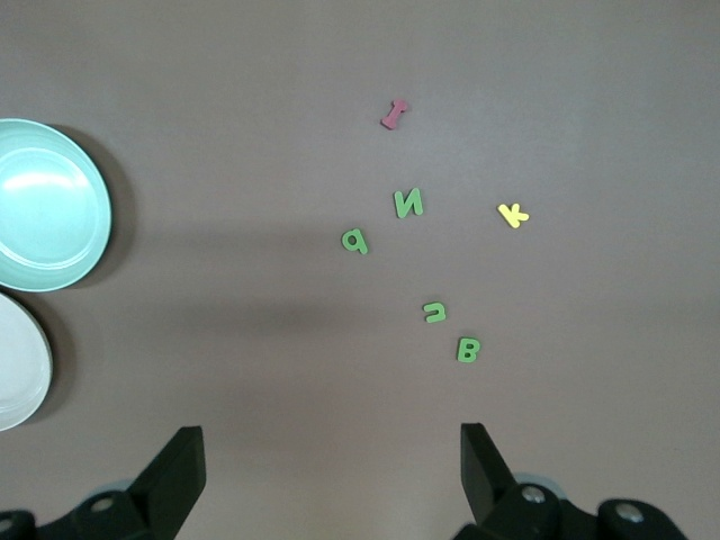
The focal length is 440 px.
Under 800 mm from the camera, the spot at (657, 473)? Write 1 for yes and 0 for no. 1
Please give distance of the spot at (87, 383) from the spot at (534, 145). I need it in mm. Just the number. 636
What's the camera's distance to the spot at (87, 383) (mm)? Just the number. 566
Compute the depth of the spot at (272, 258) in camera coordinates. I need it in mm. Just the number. 531
